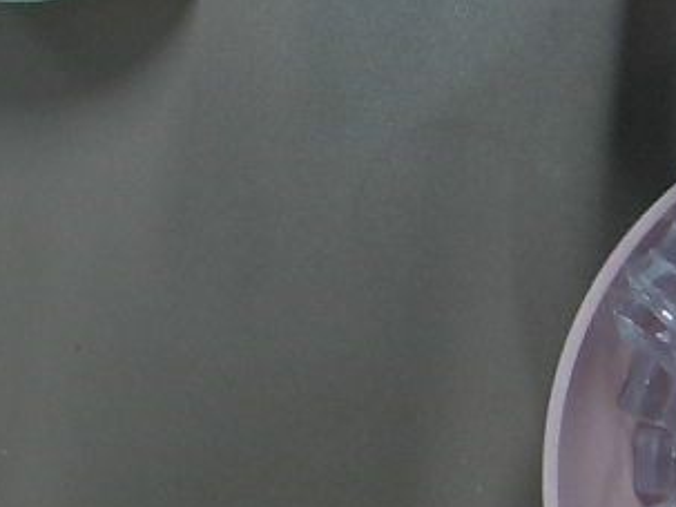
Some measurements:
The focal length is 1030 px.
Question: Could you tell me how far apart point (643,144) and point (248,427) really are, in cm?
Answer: 17.0 centimetres

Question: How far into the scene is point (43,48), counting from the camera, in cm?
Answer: 38.3 centimetres

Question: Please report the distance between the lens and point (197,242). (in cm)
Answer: 36.9 centimetres

